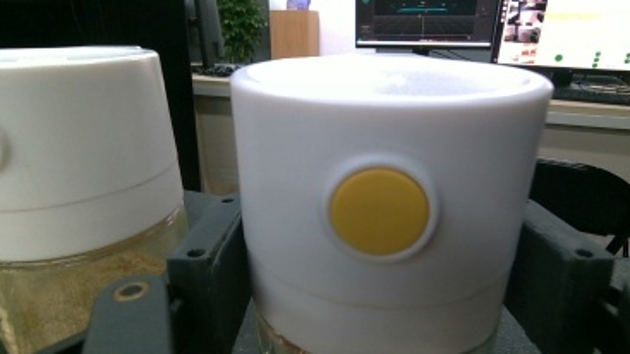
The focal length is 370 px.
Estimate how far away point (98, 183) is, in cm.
9.3
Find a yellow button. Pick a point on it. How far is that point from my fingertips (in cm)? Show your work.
Where the fingertips would meet: pixel (366, 212), depth ≈ 11.2 cm
Yellow button: pixel (380, 203), depth ≈ 5.5 cm
Ahead = object depth - fingertip depth = 5.5 - 11.2 = -5.7 cm
Right of the fingertips ≈ -0.2 cm
Down from the fingertips ≈ -0.5 cm
Distance = √(ahead² + right² + down²) = √((-5.7)² + (-0.2)² + (-0.5)²) = 5.7 cm
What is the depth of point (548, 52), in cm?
143.4
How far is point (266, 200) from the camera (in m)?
0.063
